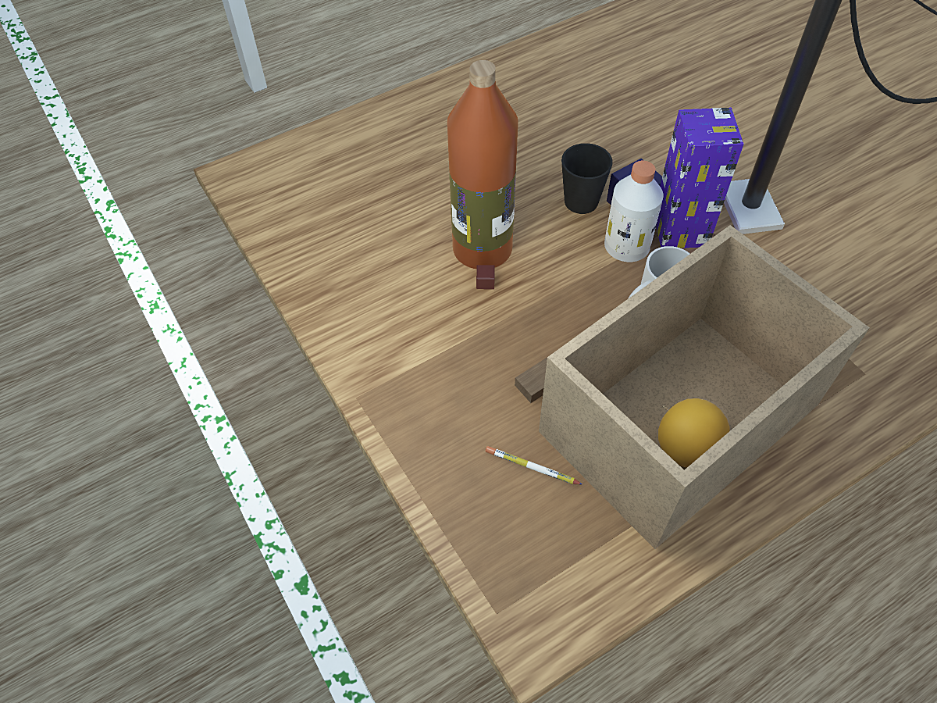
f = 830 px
Q: How far off is the cube at <485, 276> from whoever took this picture? Tell me briefly.
A: That's 1150 millimeters.
Q: Let me know the depth of the box at <697, 175>. Tell me briefly.
A: Depth: 1085 millimeters.
Q: the spot at pixel <917, 657> or the cup at <585, 165> nearer to camera
Tell me briefly.
A: The closer one is the cup at <585, 165>.
Q: If you measured straight from the box at <697, 175> to the bottle at <634, 214> with a ruler, what would you get? Tell me briefly.
A: My estimate is 95 millimeters.
Q: Less than 2000 millimeters from the camera: is that where the bottle at <634, 214> is?
A: Yes.
Q: Next: the spot at pixel <626, 90> or the spot at pixel <657, 268>, which is closer to the camera? Tell me briefly.
A: That's the spot at pixel <657, 268>.
Q: Distance from the cup at <585, 165> to the cube at <485, 276>? Tell me briefly.
A: Roughly 248 millimeters.
Q: What is the depth value of the spot at pixel <539, 394>? Tell me briefly.
A: Depth: 1060 millimeters.
